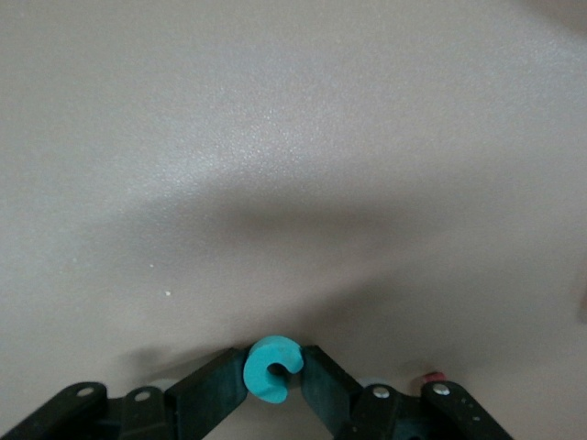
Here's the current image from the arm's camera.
distance camera to the spot at 27,281: 140mm
camera range to the spot at 138,314: 142mm
spatial distance the spot at 27,281 to the spot at 329,140: 132mm
the spot at 329,140 depth (from camera): 139mm
camera depth of the spot at 57,374: 144mm
estimated 3D distance, the spot at 254,411 to the spot at 57,374: 82mm
the spot at 38,216 depth value: 138mm
the spot at 503,322 observed depth: 148mm
